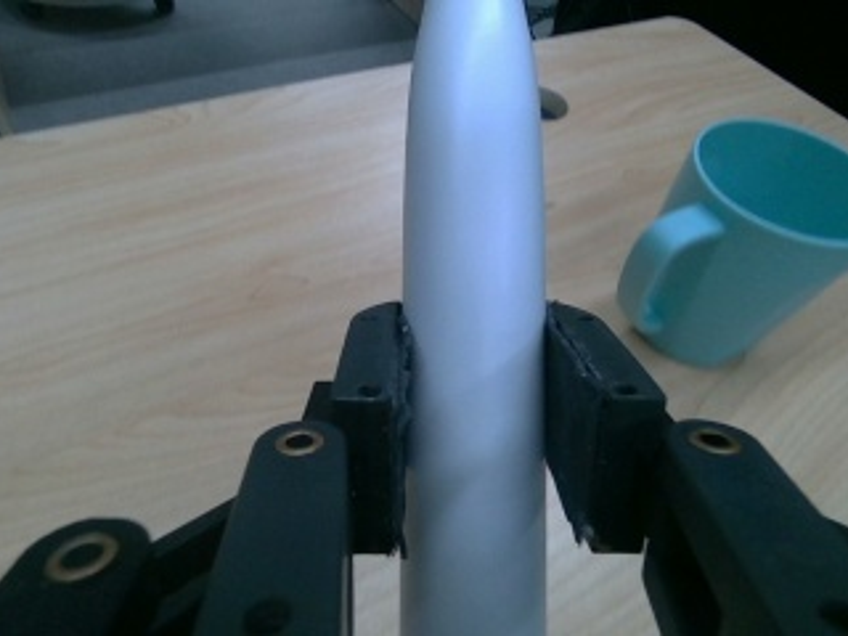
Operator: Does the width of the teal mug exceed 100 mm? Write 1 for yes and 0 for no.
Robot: 0
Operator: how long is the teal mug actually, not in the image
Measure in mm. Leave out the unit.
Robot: 123
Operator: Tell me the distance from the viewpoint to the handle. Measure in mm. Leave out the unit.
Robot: 234
